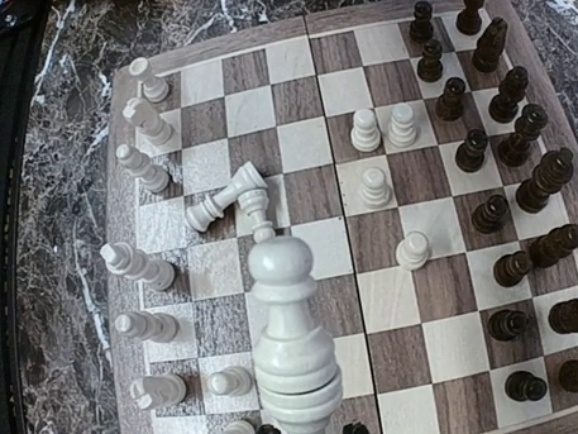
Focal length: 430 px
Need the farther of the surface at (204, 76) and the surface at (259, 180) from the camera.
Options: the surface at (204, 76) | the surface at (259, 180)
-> the surface at (204, 76)
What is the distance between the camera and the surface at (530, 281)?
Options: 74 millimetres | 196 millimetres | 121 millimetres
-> 196 millimetres
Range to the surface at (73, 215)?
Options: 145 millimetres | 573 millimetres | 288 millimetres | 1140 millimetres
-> 288 millimetres
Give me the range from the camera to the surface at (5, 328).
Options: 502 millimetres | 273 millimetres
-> 273 millimetres
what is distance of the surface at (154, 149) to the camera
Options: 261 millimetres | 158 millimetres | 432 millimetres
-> 261 millimetres
